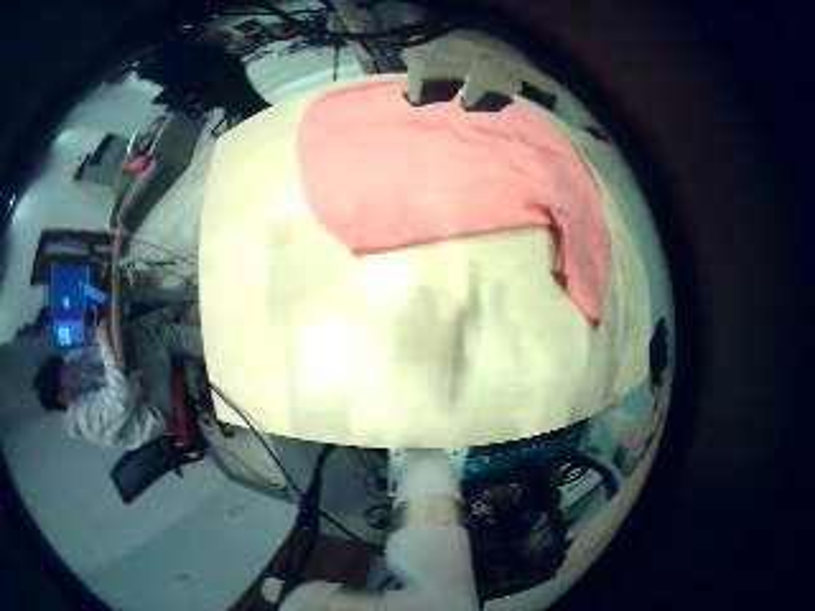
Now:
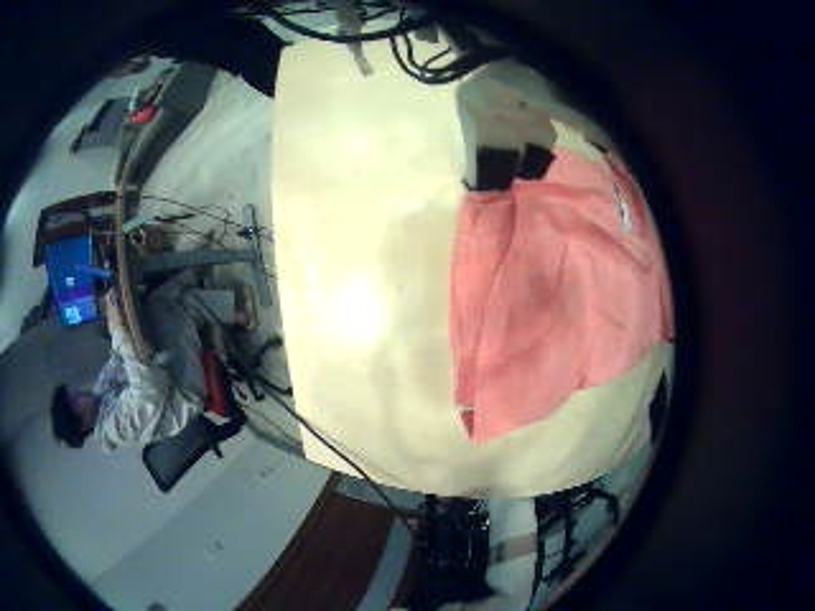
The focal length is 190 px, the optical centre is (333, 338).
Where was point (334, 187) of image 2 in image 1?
[223, 228]
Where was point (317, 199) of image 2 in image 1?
[217, 236]
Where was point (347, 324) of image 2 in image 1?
[226, 293]
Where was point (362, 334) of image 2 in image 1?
[232, 296]
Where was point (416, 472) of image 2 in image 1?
[284, 409]
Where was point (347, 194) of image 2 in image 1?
[227, 231]
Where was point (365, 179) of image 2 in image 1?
[233, 222]
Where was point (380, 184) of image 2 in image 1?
[238, 222]
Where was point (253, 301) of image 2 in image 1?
hidden
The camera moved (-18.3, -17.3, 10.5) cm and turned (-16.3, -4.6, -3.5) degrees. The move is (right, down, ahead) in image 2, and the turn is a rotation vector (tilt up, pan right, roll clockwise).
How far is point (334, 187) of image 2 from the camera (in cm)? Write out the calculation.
In image 1: (223, 228)
Lens distortion: too large to triangulate
Depth ≈ 15.2 cm
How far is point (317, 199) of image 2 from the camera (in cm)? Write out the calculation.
In image 1: (217, 236)
Lens distortion: too large to triangulate
Depth ≈ 16.3 cm
